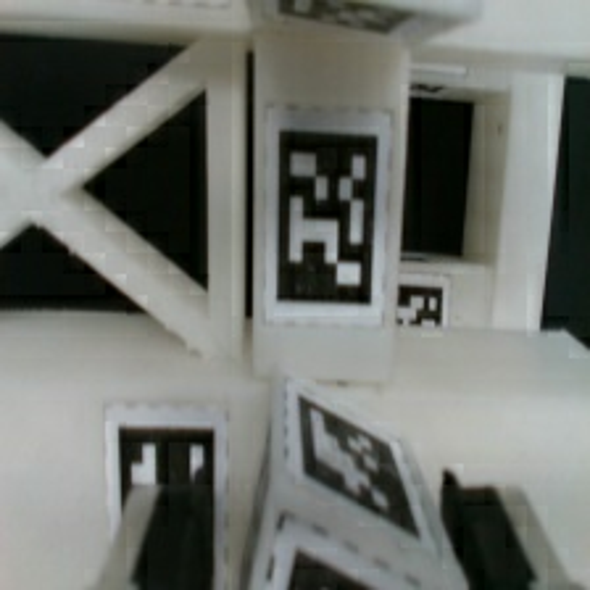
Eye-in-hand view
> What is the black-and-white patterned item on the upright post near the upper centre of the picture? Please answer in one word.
Marker
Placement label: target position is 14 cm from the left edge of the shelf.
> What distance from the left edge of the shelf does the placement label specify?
14 cm
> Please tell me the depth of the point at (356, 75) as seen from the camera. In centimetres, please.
8.3 cm
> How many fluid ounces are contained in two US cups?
Two US cups contain 16 US fluid ounces.
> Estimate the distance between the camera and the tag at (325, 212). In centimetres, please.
8.7 cm
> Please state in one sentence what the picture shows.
The picture shows a gripper with dark fingers in front of an off-white structure and a tilted object bearing black-and-white patterned markers.
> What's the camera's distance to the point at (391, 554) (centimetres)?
6.4 cm
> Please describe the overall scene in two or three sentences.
The photograph shows a close view of a pale, off-white structure with open sections that reveal a dark background. Several black-and-white square-patterned markers are attached to its surfaces and to a tilted object near the bottom. Two dark gripper fingers are visible at the lower edge of the picture.
